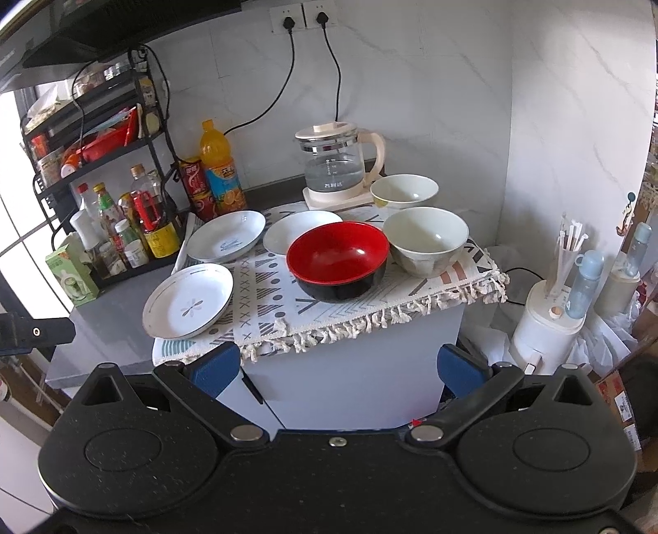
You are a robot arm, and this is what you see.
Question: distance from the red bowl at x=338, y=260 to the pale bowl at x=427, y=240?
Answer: 17.5 cm.

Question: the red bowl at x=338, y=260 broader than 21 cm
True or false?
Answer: False.

